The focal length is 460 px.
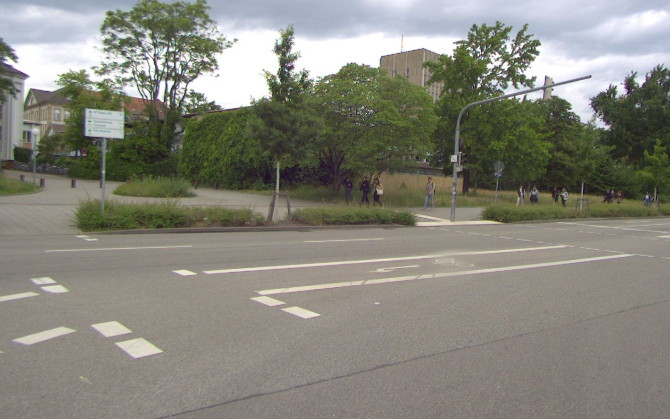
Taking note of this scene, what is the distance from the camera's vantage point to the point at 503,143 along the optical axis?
111 ft

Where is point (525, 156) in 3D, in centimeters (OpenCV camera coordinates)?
(1417, -380, 3448)

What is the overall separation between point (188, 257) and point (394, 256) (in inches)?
178

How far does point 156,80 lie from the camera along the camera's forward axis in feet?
145

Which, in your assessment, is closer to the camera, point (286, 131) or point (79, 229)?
point (79, 229)

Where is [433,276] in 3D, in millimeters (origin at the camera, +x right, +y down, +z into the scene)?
(1743, 1137, 8325)

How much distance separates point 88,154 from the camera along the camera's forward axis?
44.7 m

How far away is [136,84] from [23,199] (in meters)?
28.9

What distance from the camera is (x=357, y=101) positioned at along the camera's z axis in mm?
23267

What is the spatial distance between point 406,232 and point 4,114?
85.4 meters

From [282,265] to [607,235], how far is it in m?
14.4

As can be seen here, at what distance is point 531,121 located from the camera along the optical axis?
3612 centimetres

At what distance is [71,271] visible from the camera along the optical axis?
7.46 metres

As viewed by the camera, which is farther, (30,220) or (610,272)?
(30,220)

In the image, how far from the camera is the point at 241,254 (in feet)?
32.9

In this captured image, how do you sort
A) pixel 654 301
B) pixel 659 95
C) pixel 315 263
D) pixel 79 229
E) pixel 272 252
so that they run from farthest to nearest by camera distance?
pixel 659 95 > pixel 79 229 > pixel 272 252 > pixel 315 263 > pixel 654 301

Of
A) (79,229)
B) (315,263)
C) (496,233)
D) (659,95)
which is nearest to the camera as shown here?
(315,263)

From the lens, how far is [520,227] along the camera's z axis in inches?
779

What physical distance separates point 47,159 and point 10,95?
2652cm

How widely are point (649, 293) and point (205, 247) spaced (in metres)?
8.69

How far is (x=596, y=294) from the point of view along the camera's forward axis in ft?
24.1

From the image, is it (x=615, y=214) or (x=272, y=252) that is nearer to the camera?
(x=272, y=252)

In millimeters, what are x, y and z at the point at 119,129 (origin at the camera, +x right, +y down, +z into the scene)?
(-6339, -2271, 13539)
